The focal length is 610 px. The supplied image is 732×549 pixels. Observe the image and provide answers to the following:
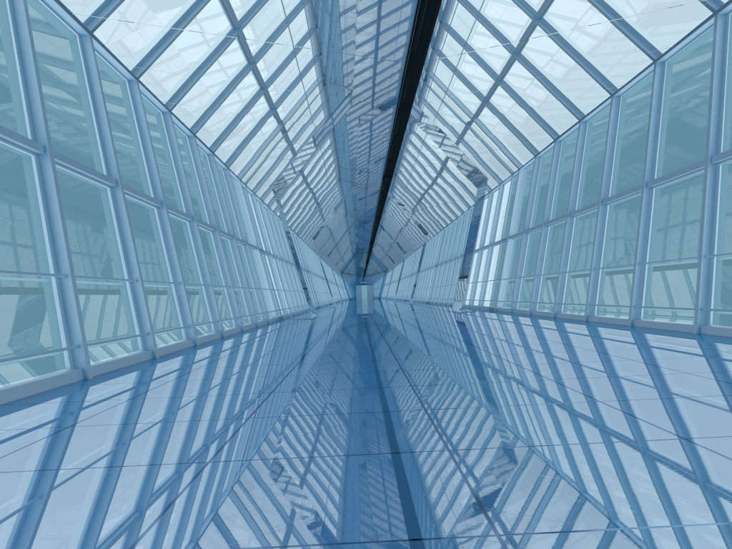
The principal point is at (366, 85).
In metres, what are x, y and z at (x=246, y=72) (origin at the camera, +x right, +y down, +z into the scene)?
(-1.88, -0.21, 9.56)

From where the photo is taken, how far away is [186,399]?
422 cm

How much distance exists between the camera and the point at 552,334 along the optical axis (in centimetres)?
866

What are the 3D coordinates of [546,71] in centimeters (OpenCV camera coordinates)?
(297, -24, 997)

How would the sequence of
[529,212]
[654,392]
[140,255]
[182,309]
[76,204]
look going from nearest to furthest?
[654,392]
[182,309]
[529,212]
[140,255]
[76,204]

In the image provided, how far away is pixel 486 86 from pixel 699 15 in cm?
333

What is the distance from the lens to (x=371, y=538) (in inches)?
65.6

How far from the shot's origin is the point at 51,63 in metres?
36.5

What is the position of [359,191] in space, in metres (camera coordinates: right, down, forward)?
(-0.21, 3.26, 18.73)

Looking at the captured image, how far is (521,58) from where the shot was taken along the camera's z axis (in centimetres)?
900

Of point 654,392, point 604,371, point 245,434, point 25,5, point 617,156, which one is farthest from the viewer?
point 617,156

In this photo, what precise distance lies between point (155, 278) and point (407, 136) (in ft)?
55.1

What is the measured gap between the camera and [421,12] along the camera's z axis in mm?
6951

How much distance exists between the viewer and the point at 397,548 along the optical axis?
160 centimetres

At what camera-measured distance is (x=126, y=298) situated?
80.4 feet

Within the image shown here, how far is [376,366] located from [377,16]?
3.65m

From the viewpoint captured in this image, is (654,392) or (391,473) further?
(654,392)

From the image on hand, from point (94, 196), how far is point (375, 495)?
3037 cm

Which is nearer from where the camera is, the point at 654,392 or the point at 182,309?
the point at 654,392

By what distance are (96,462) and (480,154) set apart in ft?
46.1

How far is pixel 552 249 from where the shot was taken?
30.6 meters

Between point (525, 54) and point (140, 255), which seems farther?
point (140, 255)

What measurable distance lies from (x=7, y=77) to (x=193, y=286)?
2158 centimetres
